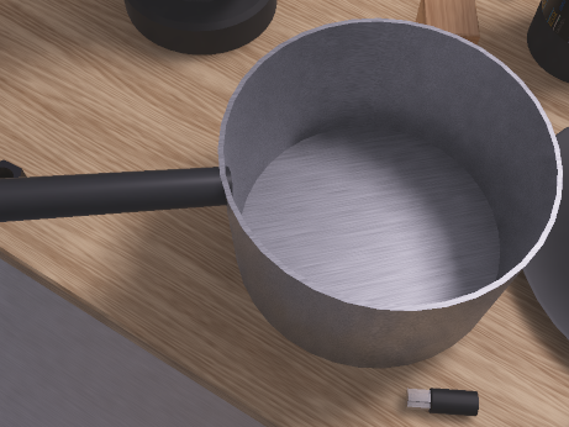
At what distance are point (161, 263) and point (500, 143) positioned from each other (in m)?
0.247

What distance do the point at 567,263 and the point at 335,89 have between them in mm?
208

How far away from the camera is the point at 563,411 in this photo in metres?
0.438

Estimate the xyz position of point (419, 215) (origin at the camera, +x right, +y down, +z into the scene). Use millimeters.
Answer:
(99, 1, 503)

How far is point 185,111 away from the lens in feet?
1.803

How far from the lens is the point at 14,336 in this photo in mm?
1181

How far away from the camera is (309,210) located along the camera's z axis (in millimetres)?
504

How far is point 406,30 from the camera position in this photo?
1.469 ft

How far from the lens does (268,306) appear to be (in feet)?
1.434

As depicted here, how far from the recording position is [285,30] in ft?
1.939

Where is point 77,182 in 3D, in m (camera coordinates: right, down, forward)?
(-0.104, -0.016, 0.370)

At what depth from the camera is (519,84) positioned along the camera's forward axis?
1.387 ft
